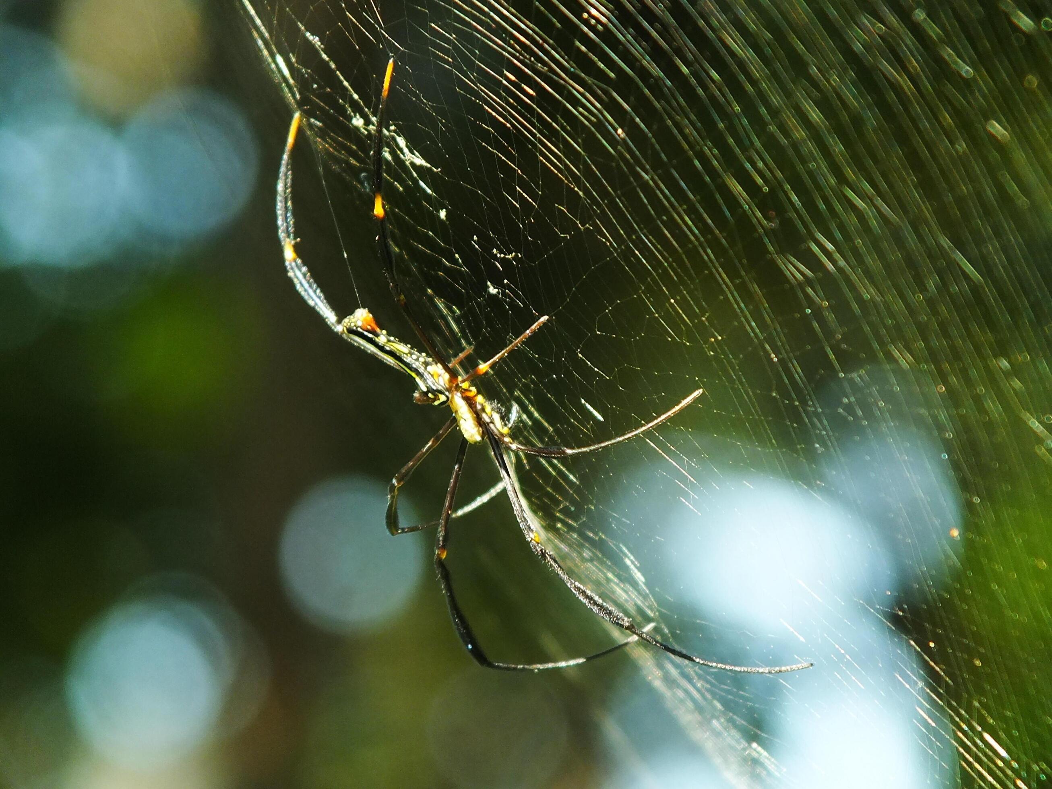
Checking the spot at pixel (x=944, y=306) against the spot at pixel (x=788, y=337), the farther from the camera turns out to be the spot at pixel (x=788, y=337).
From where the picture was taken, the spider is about 12.1 cm away.
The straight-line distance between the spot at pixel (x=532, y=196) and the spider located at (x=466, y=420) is 4.2 cm.
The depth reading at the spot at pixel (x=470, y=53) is 8.7 cm.
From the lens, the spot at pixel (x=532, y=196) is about 9.3 cm away.
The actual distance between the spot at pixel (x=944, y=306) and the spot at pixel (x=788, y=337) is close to 2.6 cm.
